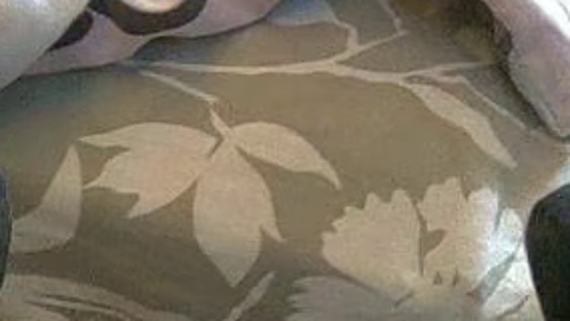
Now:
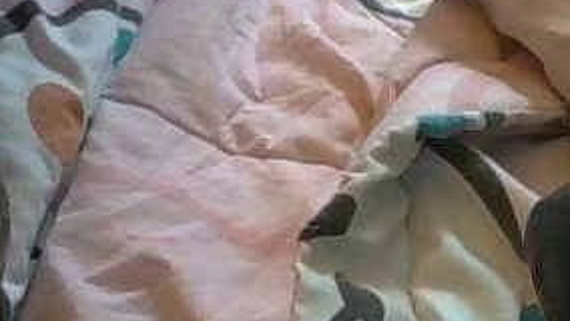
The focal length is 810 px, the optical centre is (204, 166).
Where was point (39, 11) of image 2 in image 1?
out of view
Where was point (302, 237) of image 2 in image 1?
out of view
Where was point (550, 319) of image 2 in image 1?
on the gripper
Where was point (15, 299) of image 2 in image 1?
out of view
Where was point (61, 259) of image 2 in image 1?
out of view
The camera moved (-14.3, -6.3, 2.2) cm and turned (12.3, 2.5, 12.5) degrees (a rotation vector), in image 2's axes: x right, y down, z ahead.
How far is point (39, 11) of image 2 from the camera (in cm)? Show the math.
Match in image 1: out of view, so can't triangulate
Estimated depth ≈ 33.7 cm
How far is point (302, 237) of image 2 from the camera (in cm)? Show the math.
Match in image 1: out of view, so can't triangulate
Estimated depth ≈ 24.5 cm
